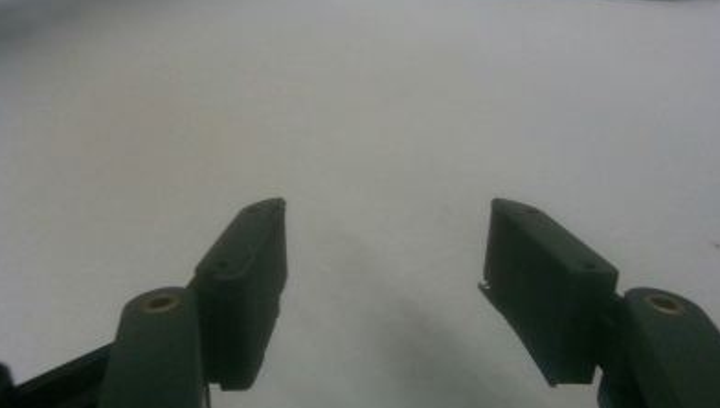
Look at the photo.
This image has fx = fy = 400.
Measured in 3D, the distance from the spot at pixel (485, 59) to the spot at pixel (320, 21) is 0.112 m.
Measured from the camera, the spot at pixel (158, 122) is 0.211 m away.
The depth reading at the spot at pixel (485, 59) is 0.234 m.
